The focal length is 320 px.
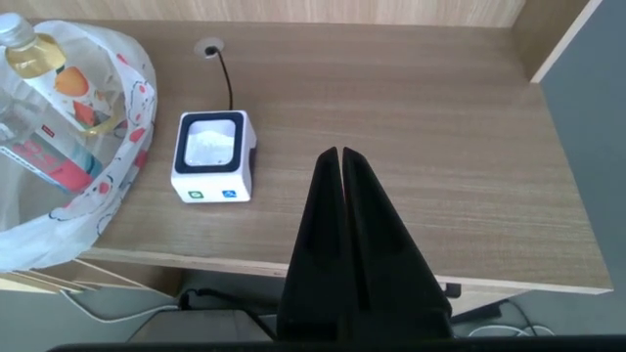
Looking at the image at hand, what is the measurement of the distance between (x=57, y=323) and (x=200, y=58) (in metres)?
1.042

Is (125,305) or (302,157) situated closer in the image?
(302,157)

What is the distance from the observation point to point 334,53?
58.2cm

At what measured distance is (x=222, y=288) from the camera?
1.075 m

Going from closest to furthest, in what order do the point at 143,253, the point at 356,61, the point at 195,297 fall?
the point at 143,253 < the point at 356,61 < the point at 195,297

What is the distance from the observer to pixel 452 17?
0.590 metres

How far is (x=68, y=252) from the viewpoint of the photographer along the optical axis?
1.283ft

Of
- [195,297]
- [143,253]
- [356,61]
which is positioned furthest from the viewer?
[195,297]

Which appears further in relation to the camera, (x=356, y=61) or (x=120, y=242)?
(x=356, y=61)

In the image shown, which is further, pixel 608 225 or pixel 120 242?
pixel 608 225

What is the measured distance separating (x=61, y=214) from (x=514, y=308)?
47.82 inches

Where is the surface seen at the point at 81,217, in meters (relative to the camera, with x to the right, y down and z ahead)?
(-0.284, 0.052, 0.396)

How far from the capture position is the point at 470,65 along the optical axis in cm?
55.6

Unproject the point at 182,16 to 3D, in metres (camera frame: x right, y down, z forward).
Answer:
(-0.258, -0.320, 0.641)

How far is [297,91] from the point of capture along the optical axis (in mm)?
538

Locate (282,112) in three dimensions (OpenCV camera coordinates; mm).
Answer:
(-47, -101, 516)

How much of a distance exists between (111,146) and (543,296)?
4.196 feet

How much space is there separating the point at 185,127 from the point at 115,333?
94.3cm

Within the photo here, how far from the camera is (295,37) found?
23.92 inches

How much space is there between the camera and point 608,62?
1574 millimetres

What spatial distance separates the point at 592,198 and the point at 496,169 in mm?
1108

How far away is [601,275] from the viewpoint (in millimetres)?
383
